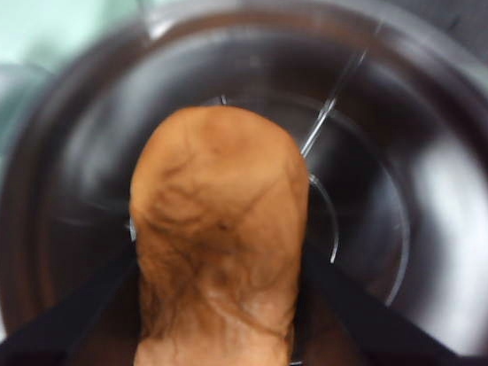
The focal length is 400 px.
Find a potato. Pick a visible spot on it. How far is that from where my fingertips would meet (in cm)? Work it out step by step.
Where the fingertips would meet: at (217, 248), depth ~ 12.3 cm
Potato: at (220, 234), depth ~ 9.4 cm
Ahead = object depth - fingertip depth = 9.4 - 12.3 = -2.9 cm
Right of the fingertips ~ 0.1 cm
Down from the fingertips ~ -1.0 cm
Total distance = sqrt(ahead**2 + right**2 + down**2) = sqrt((-2.9)**2 + 0.1**2 + (-1.0)**2) = 3.1 cm
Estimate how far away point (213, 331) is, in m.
0.089
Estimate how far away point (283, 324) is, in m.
0.092
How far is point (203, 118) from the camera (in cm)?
10.2
